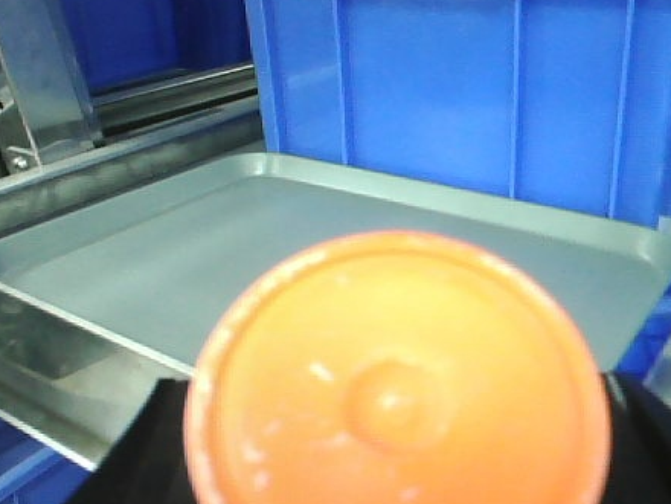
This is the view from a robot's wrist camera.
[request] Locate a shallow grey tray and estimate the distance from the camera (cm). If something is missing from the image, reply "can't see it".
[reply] x=171, y=263, 46.6 centimetres
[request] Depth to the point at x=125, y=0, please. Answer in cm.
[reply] 82.8 centimetres, roughly.
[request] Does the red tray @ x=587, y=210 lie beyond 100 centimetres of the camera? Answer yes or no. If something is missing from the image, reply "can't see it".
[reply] can't see it
